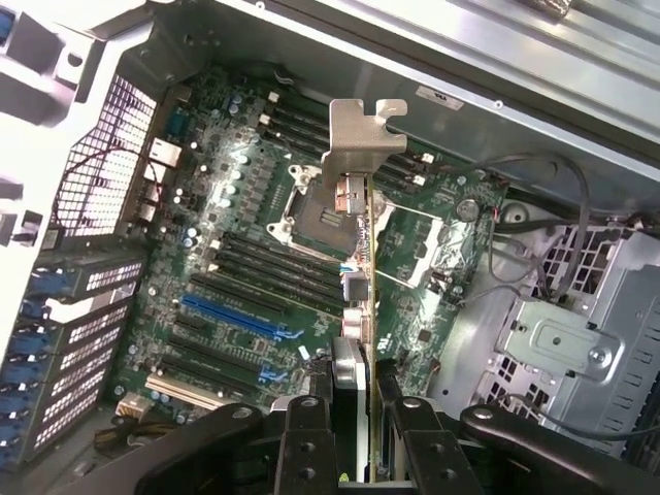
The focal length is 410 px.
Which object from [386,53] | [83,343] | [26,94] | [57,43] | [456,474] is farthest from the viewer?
[57,43]

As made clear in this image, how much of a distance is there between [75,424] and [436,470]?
14.31 inches

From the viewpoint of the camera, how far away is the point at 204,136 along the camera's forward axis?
36.0cm

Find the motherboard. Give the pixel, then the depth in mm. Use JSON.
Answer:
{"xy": [237, 259], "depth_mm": 363}

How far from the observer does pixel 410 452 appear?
0.272ft

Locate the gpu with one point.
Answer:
(355, 259)

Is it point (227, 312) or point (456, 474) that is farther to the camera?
point (227, 312)

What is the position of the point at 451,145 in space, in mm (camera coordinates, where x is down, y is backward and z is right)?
(-91, -347, 105)

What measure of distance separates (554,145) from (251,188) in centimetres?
23.8

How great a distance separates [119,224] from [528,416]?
36.9 centimetres

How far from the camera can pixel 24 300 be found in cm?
24.4

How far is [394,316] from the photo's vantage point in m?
0.378

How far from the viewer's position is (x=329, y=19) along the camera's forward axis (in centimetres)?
21.2

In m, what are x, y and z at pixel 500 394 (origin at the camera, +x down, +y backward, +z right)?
(0.132, -0.376, 0.160)

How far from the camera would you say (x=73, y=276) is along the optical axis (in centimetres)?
25.9

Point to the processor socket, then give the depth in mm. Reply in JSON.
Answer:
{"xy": [308, 212], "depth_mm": 366}

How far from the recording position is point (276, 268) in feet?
1.209

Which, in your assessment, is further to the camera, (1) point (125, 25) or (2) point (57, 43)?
(2) point (57, 43)

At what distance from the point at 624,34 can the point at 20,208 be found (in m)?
0.521

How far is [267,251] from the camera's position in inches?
14.46
